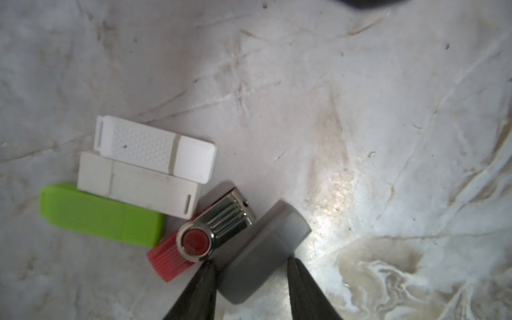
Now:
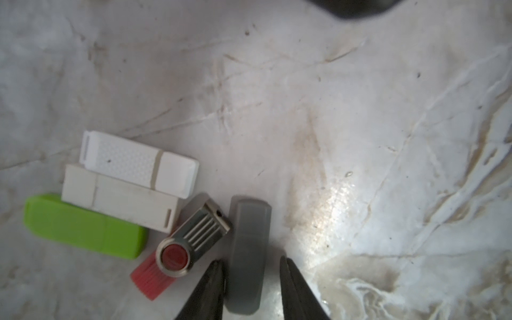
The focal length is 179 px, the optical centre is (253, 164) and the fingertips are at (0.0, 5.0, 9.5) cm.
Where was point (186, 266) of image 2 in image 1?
[206, 251]
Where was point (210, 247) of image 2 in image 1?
[232, 236]
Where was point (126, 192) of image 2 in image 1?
[143, 179]
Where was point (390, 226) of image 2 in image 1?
[414, 207]
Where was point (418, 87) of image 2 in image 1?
[446, 59]
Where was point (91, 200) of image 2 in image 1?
[108, 188]
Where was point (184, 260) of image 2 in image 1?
[205, 246]
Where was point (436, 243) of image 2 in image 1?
[461, 223]
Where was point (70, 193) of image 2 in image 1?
[86, 181]
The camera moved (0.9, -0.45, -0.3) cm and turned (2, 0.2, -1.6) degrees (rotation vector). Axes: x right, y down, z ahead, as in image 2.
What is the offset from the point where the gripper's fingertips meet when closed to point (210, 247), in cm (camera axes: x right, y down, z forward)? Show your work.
In image 1: (232, 236)
Lens distortion: small
With the camera's turn undone = (232, 236) rotated by (-2, -0.2, 1.6) degrees = (229, 243)
Shift in x = 229 - 210 = 19 px
Pixels from centre = 229 - 253 = -24 px
Depth = (focal length · move right - pixels from centre · move ahead) / shift = (179 · 0.9 - (-24) · (-0.3)) / 19 = (161.1 - 7.2) / 19 = 153.9 / 19 = 8.1 cm
Right of the camera ≈ -1.9 cm
Down from the camera ≈ 3.5 cm
Offset = (right, down, depth) - fingertips = (-1.9, 3.5, 8.1) - (0.0, 5.0, 9.5) = (-1.9, -1.5, -1.4) cm
Would closing now pinch that exact spot? no
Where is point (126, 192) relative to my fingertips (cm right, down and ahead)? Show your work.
In image 1: (143, 179)
Lens distortion: small
With the camera's turn undone = (143, 179) rotated by (-2, -0.2, 1.6) degrees = (141, 182)
Shift in x = 141 - 126 = 15 px
Pixels from centre = 141 - 253 = -112 px
Depth = (focal length · move right - pixels from centre · move ahead) / shift = (179 · 0.9 - (-112) · (-0.3)) / 15 = (161.1 - 33.6) / 15 = 127.5 / 15 = 8.5 cm
Right of the camera = (x - centre x) · depth / focal length = (126 - 253) · 8.5 / 179 = -6.0 cm
Down from the camera = (y - centre y) · depth / focal length = (192 - 164) · 8.5 / 179 = 1.3 cm
Offset = (right, down, depth) - fingertips = (-6.0, 1.3, 8.5) - (0.0, 5.0, 9.5) = (-6.0, -3.7, -1.0) cm
Would closing now pinch that exact spot? no
